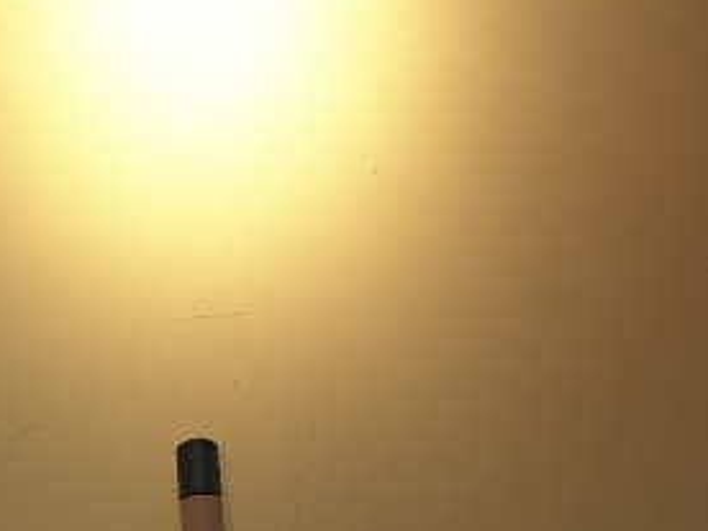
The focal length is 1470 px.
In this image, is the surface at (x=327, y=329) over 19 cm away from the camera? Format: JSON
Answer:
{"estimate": true}
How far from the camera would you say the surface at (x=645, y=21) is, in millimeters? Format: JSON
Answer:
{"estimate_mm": 391}
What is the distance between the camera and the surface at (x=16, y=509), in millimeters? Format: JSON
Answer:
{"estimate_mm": 315}
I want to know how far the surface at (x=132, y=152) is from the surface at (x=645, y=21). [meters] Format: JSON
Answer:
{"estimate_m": 0.141}
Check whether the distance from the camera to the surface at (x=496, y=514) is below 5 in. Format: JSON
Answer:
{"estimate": false}
